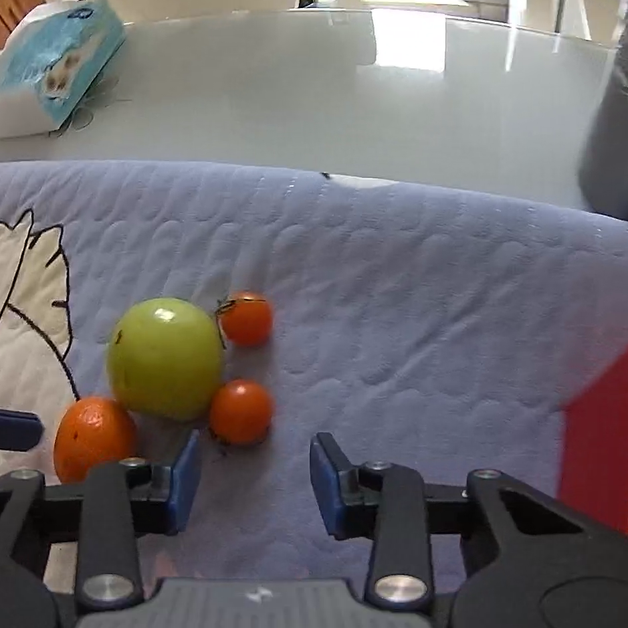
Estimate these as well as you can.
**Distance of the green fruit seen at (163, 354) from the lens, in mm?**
175 mm

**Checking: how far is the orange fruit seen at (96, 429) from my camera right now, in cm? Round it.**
18 cm

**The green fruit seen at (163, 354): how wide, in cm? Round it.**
4 cm

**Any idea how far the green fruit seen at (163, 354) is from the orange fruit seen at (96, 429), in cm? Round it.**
4 cm

